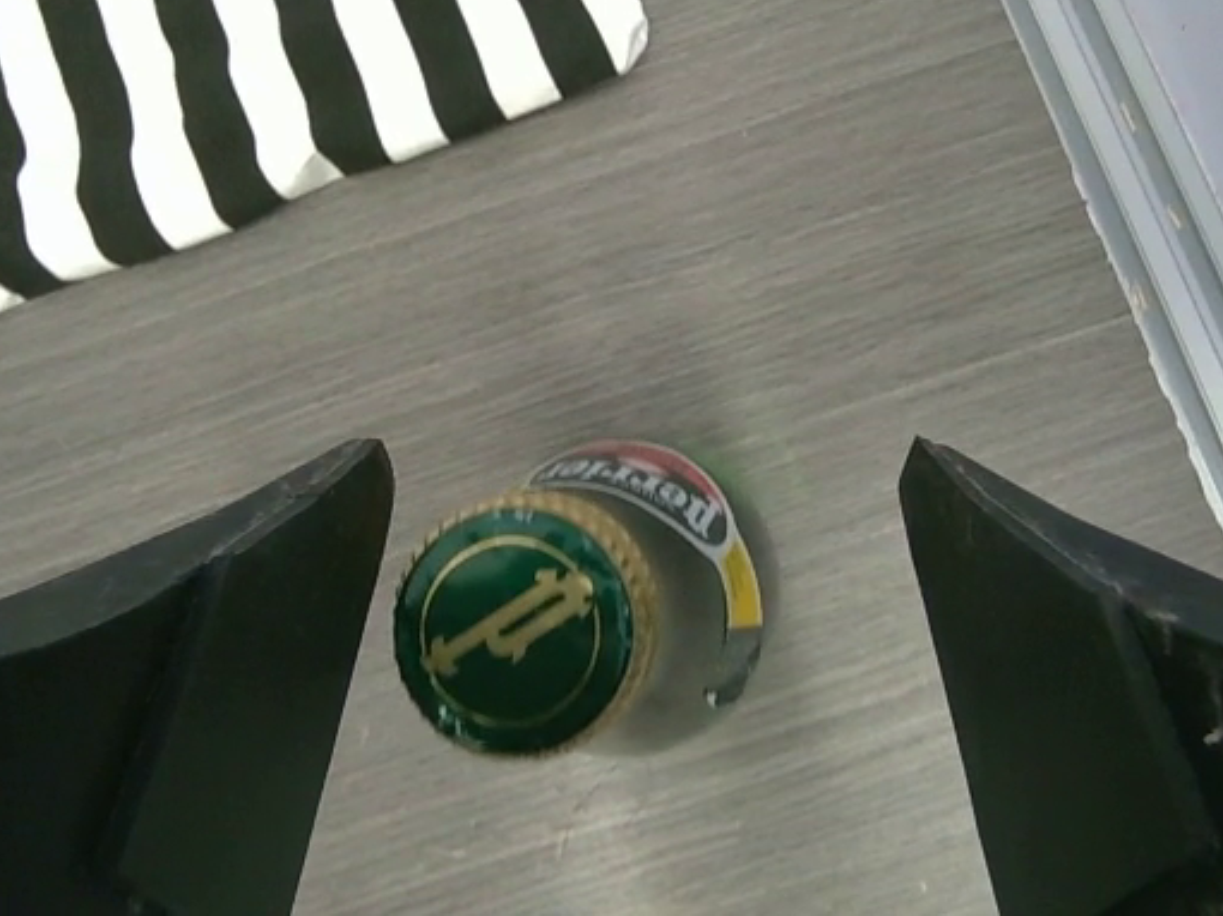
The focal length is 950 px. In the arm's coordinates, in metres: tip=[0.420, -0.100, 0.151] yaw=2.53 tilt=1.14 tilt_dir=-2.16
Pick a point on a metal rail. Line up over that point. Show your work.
Metal rail: at (1149, 248)
Where the gripper would land: (644, 468)
Offset right in the picture ≈ 0.148 m
Offset up in the picture ≈ 0.084 m
Picture right, in the arm's axes = (cos(yaw), sin(yaw)) = (cos(2.53), sin(2.53)) = (-0.819, 0.574)
Picture up, in the arm's axes = (-sin(yaw), cos(yaw)) = (-0.574, -0.819)
Move = offset right · picture right + offset up · picture up = 0.148 · (-0.819, 0.574) + 0.084 · (-0.574, -0.819) = (-0.169, 0.016) m
Target = tip + move = (0.420, -0.100) + (-0.169, 0.016) = (0.251, -0.084) m
Length of the move = √((-0.169)² + 0.016²) = 0.170 m
Lined up to begin with (within 0.02 m)? 0.170 ≥ 0.02, so no
